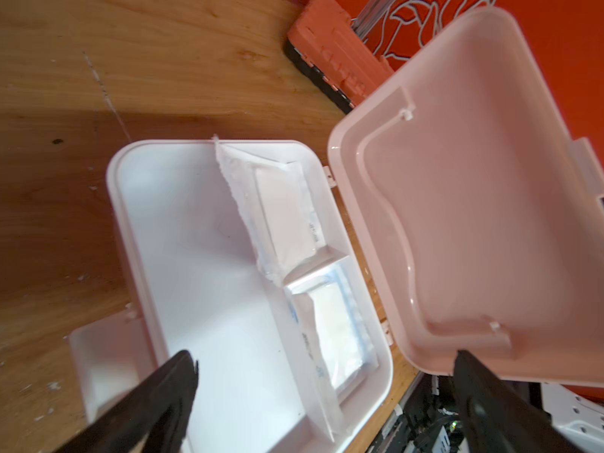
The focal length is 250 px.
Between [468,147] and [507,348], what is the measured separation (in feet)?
0.461

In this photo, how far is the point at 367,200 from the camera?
23.7 centimetres

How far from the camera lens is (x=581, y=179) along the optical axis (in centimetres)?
12.0

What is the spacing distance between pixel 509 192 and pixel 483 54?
3.27 inches

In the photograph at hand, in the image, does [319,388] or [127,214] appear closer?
[127,214]

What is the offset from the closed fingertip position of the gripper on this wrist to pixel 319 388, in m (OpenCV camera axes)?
(0.003, 0.052, 0.075)

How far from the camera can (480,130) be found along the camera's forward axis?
0.517 feet

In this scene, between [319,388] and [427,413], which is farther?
[427,413]

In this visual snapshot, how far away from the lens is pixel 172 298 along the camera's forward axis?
0.164 meters

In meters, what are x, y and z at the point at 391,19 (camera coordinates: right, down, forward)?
(0.232, -0.501, 0.622)

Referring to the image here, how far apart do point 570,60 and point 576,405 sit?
0.523m

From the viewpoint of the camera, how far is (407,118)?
0.194 m

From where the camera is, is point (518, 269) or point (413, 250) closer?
point (518, 269)

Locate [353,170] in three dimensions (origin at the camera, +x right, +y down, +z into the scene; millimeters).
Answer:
(51, -51, 240)

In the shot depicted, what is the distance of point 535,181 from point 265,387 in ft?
0.702

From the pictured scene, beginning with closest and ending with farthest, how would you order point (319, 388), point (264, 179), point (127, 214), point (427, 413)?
point (127, 214), point (319, 388), point (264, 179), point (427, 413)

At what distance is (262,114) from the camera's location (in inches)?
15.26

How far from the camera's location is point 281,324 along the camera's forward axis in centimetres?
19.3

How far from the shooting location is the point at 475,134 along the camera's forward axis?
160 mm

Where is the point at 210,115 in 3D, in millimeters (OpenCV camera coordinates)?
(-116, -135, 338)

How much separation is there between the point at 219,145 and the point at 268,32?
1.234 ft

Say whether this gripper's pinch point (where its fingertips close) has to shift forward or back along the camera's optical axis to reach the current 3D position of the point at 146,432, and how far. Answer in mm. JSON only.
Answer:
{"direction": "back", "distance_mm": 18}

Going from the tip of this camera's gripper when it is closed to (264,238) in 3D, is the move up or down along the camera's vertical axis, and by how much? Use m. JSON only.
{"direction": "up", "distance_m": 0.040}

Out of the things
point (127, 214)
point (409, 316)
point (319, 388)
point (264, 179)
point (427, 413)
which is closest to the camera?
point (127, 214)

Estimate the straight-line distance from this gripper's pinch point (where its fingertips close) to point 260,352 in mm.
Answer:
104

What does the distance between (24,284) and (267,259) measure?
0.602 ft

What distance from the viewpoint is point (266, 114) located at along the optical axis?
391 millimetres
